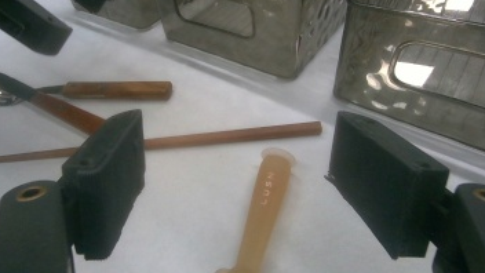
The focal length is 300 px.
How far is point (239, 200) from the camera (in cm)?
17.8
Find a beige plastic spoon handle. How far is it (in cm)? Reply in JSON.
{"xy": [272, 179], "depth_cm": 17.5}
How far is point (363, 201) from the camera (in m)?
0.08
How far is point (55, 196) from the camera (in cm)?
6.4
